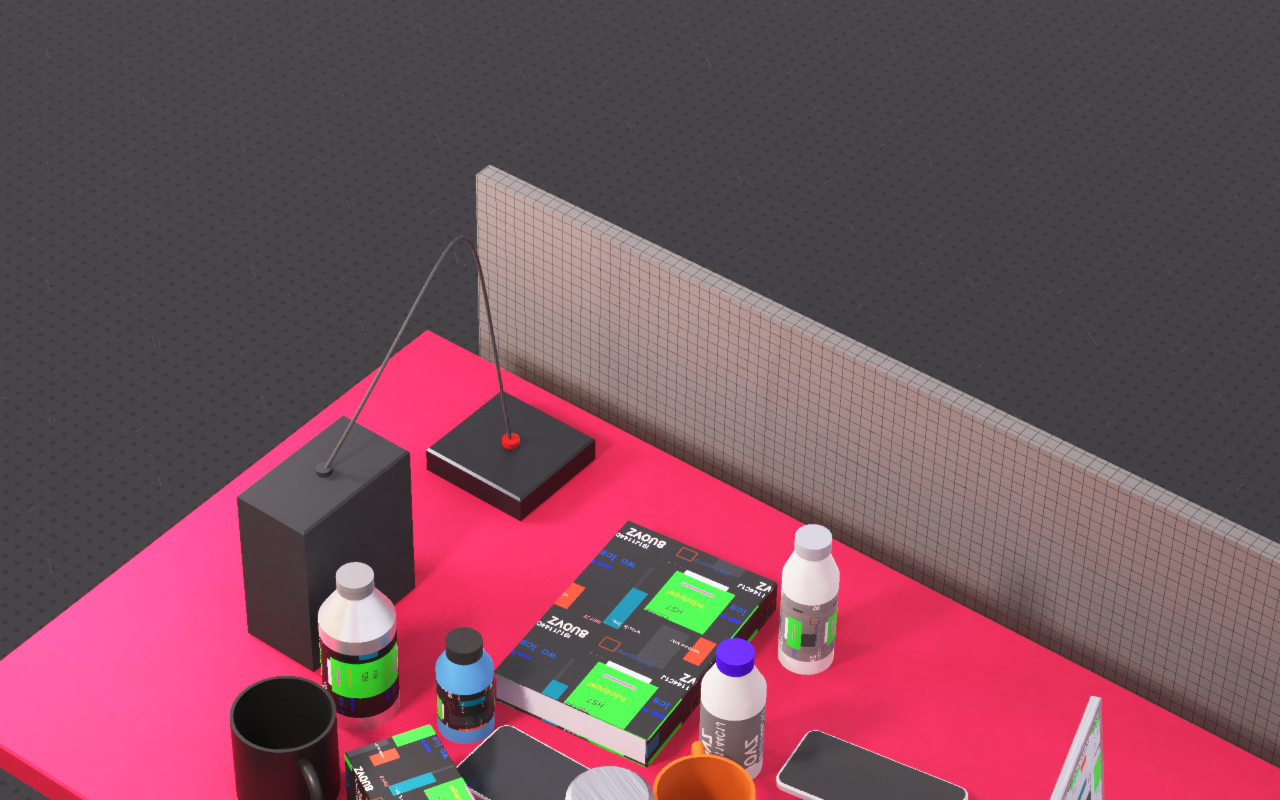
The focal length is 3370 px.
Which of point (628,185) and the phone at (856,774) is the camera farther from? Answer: point (628,185)
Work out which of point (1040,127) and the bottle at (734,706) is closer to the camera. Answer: bottle at (734,706)
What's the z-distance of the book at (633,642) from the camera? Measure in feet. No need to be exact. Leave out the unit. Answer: 9
